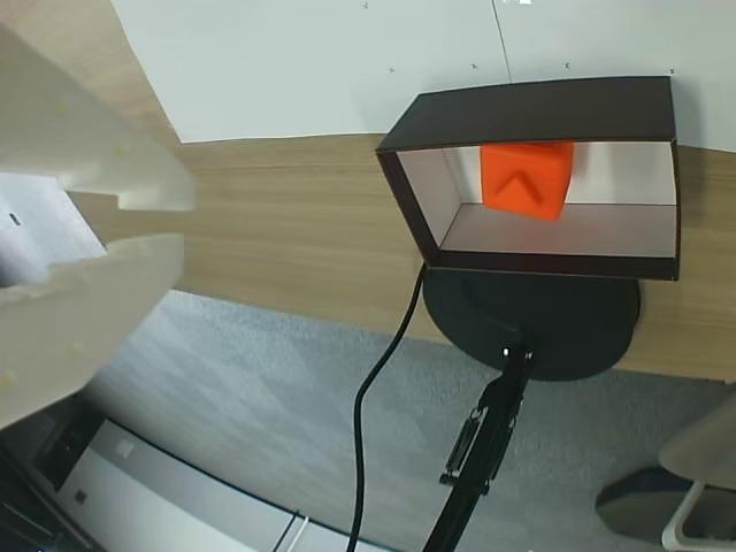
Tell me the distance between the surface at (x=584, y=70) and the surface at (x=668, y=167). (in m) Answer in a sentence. The distance separating the surface at (x=584, y=70) and the surface at (x=668, y=167) is roughly 0.076 metres.
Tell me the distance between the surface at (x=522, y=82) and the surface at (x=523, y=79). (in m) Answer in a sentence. The distance separating the surface at (x=522, y=82) and the surface at (x=523, y=79) is roughly 0.002 metres.
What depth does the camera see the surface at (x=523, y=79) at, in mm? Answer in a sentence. From where the picture was taken, the surface at (x=523, y=79) is about 268 millimetres away.
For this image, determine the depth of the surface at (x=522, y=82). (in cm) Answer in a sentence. The surface at (x=522, y=82) has a depth from the camera of 27.0 centimetres.
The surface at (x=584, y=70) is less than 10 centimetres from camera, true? No.
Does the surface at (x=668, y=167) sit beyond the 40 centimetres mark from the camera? No.
